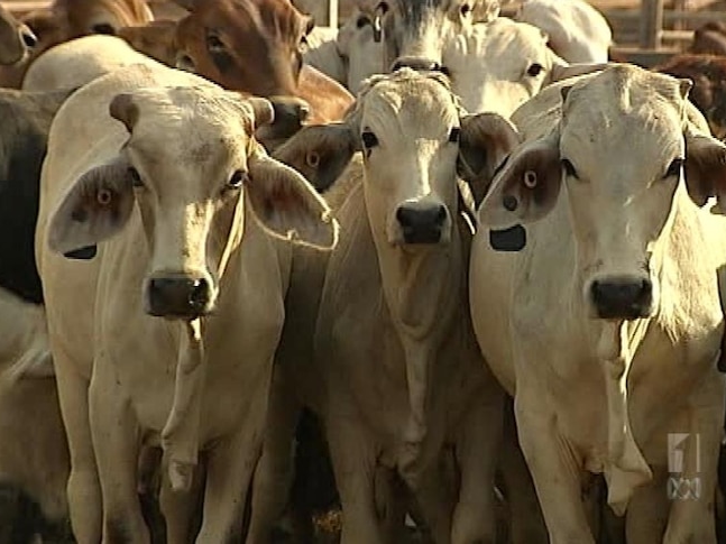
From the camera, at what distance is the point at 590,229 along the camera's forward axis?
40.0 ft

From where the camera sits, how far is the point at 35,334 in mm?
15538

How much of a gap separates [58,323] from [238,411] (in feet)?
3.84

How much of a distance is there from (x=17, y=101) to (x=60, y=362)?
387cm

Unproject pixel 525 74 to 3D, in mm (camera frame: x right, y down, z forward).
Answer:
(561, -681, 18048)

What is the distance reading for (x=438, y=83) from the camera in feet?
46.7

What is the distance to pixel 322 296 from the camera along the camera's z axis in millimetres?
14789

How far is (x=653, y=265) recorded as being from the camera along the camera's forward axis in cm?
1219

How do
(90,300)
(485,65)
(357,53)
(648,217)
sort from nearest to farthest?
(648,217), (90,300), (485,65), (357,53)

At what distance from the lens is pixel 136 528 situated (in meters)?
13.9

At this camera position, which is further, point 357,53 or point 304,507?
point 357,53

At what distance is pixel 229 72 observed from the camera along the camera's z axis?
19281 millimetres

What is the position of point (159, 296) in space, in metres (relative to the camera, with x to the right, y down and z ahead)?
(-0.48, 0.06, 12.44)

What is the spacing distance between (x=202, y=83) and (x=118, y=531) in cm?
141

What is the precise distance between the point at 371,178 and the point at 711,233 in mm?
924

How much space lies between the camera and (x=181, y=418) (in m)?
13.4

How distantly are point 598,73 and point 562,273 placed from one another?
53 centimetres

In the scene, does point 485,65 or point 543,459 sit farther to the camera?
point 485,65

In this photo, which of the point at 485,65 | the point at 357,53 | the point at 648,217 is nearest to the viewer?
the point at 648,217

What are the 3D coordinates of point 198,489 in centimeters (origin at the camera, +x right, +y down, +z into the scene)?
(-46, 60, 1453)

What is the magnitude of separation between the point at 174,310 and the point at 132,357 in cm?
111

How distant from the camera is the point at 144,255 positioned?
1342cm

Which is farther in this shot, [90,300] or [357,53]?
[357,53]
